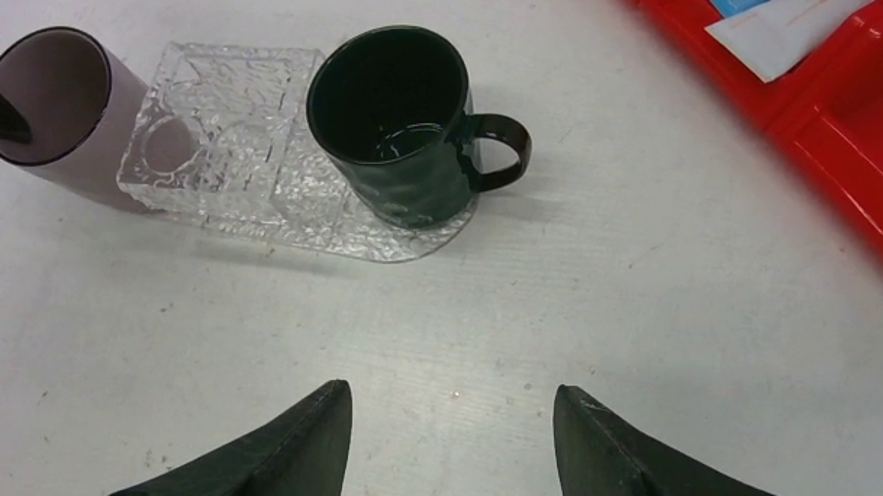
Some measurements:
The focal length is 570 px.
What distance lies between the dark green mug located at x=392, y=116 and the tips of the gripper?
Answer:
269 millimeters
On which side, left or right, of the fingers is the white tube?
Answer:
right
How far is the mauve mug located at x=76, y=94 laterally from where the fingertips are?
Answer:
left 249 millimeters
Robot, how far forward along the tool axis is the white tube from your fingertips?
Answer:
243 millimeters
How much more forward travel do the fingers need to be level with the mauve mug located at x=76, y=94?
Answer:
272 millimeters
